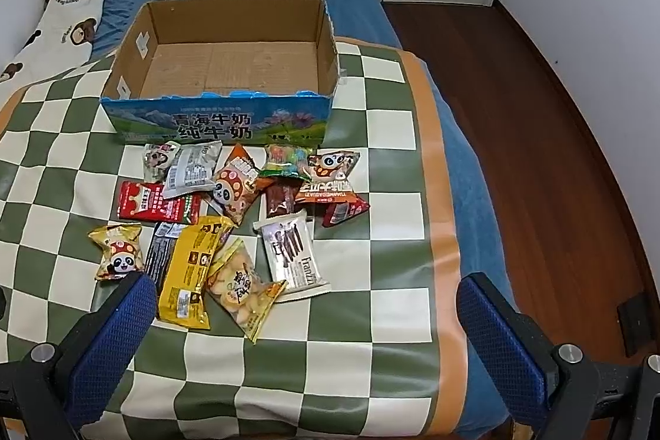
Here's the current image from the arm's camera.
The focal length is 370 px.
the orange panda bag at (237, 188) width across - 6.5 centimetres
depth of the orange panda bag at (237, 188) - 49.3 centimetres
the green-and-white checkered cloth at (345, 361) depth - 38.5 centimetres
